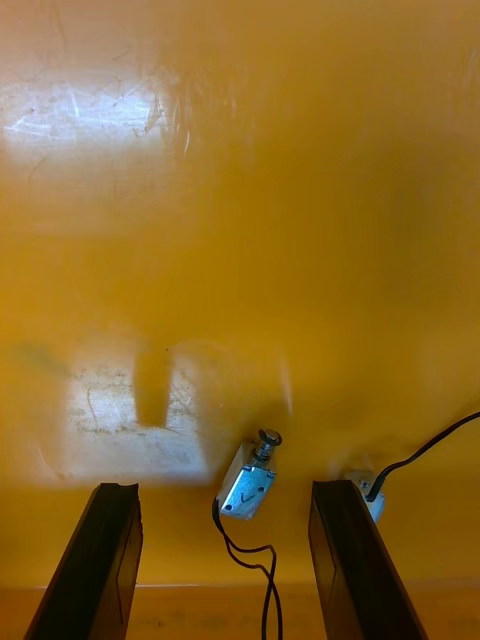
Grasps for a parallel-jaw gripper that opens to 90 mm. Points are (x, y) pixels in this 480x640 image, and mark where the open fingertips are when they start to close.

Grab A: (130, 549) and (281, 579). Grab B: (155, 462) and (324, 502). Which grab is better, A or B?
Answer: B

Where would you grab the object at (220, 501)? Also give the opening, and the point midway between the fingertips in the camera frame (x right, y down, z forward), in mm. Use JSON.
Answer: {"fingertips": [[193, 461], [292, 496]], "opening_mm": 34, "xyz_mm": [4, 52, 120]}

